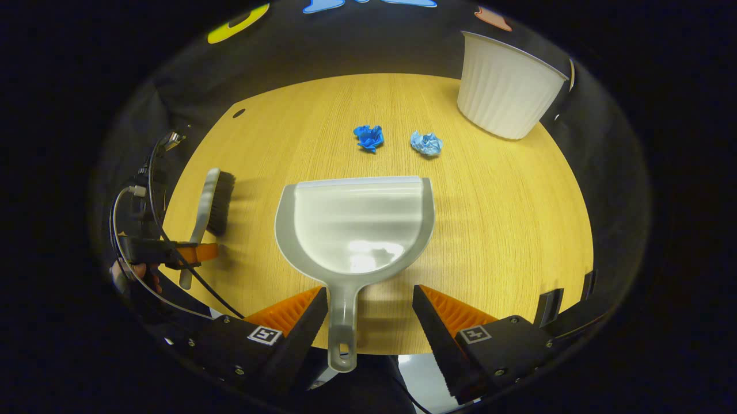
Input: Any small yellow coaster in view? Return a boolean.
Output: false
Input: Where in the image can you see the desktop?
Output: x=495, y=230
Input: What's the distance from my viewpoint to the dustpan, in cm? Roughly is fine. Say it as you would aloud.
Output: twenty-four centimetres
